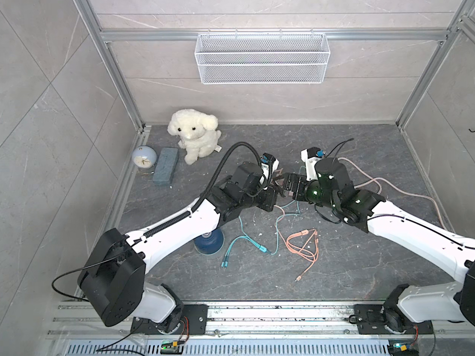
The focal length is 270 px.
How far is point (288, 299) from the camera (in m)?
0.79
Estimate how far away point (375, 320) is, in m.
0.75
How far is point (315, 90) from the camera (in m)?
1.14
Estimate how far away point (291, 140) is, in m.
1.18
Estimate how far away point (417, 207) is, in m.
0.97
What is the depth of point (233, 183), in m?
0.64
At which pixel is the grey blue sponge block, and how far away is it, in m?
(167, 160), 1.067 m
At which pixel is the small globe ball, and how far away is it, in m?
(144, 157), 1.022 m
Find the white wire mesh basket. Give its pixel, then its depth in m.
(224, 63), 0.956 m
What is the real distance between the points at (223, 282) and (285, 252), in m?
0.21
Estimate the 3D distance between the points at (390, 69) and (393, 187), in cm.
45.2
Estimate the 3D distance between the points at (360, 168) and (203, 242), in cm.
66.2
